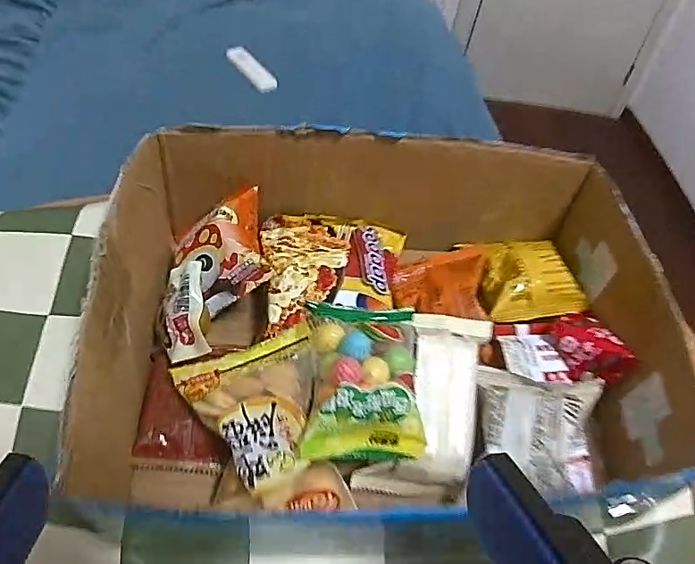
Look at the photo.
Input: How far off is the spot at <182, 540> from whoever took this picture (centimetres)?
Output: ~24.2 cm
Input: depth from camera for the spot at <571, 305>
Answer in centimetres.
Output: ~37.3 cm
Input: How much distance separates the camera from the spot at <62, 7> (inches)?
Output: ~43.0 in
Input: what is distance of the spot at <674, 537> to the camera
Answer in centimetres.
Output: ~29.7 cm
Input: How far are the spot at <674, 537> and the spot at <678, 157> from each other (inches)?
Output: ~74.7 in
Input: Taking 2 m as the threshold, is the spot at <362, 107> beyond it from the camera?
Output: no
